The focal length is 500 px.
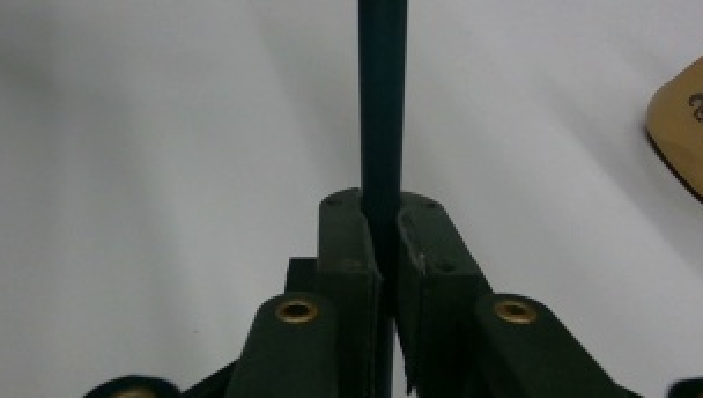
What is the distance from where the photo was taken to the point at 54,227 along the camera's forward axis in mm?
182

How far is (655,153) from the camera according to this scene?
24.2cm

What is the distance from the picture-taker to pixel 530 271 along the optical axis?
0.192 m

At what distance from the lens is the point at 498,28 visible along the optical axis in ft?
0.981

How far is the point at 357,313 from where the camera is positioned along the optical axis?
0.246ft

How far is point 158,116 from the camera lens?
22.3 centimetres

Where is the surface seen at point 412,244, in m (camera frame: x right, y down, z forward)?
(0.010, 0.007, 0.081)

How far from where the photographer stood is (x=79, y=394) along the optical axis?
0.147 m

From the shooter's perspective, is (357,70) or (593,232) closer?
(593,232)

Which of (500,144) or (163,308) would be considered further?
(500,144)

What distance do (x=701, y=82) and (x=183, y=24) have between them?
248 millimetres

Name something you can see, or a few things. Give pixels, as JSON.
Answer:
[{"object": "dark handle", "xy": [382, 158]}]

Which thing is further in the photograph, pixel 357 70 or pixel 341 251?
pixel 357 70

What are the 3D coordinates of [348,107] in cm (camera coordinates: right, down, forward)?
(-0.2, -4.3, 24.0)

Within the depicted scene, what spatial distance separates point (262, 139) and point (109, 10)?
0.430 feet

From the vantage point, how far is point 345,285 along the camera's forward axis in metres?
0.074

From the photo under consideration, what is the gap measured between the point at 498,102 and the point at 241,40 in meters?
0.137

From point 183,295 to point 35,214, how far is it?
0.225 ft
